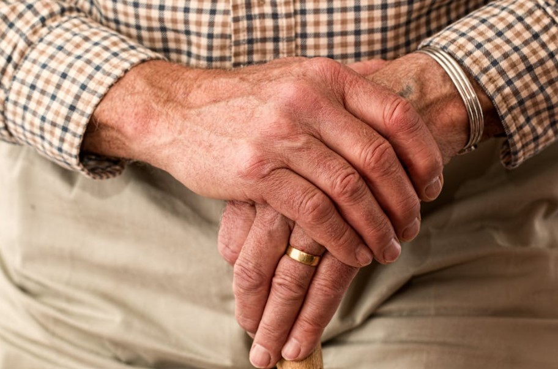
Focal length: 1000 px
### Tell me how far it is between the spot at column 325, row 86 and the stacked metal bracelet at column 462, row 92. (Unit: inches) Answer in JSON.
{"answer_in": 3.5}

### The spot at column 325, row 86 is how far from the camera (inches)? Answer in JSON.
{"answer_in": 22.8}

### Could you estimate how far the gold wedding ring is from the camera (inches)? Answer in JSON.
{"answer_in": 23.2}

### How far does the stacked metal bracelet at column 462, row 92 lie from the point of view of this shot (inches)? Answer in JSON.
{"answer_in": 23.9}

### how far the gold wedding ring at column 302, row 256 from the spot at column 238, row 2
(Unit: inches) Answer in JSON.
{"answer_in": 6.8}

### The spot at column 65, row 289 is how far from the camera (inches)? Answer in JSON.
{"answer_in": 27.3}

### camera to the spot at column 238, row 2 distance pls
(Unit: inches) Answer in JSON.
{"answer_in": 25.2}

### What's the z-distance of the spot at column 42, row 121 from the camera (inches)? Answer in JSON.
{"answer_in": 25.1}

